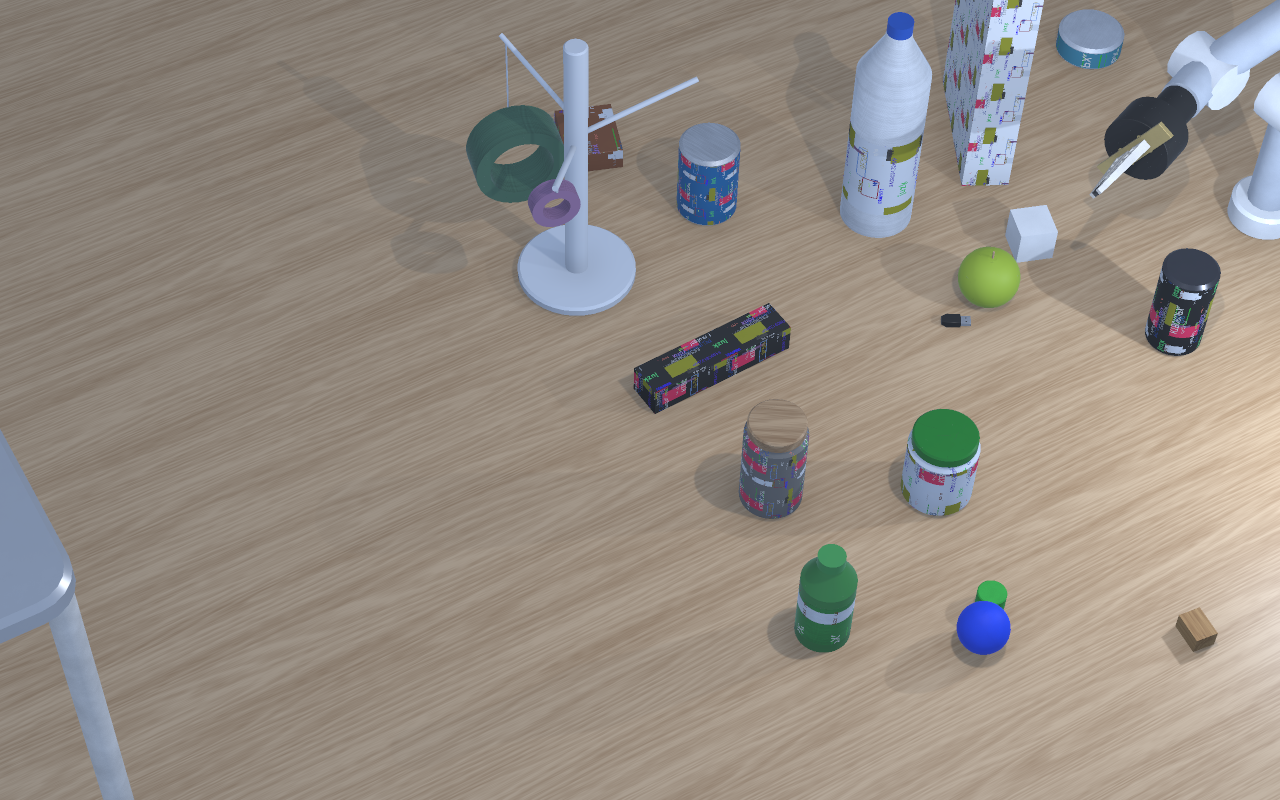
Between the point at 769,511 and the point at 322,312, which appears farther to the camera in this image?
the point at 322,312

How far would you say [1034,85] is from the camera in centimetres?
310.6

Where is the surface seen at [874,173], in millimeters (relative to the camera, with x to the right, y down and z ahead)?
(278, -268, 2847)

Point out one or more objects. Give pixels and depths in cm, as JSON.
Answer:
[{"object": "bottle", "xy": [886, 132], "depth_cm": 279.3}, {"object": "block", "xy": [1196, 629], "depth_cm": 254.8}]

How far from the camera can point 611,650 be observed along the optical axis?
2544 millimetres

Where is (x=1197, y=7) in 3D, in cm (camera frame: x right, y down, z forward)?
(74.4, -52.4, 320.8)

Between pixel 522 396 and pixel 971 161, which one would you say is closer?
pixel 522 396

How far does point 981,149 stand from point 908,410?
1.255 ft

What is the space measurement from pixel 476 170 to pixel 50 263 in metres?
0.54

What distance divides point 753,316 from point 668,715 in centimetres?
53.0

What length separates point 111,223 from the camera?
2.92 metres

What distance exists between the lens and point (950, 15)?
3.19 metres

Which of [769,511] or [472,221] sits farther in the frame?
[472,221]

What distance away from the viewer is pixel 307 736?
2.47 meters

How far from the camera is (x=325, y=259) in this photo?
9.487 ft

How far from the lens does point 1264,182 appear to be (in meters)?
2.89

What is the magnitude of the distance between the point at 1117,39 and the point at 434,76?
2.905ft

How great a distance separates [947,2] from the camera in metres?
3.21
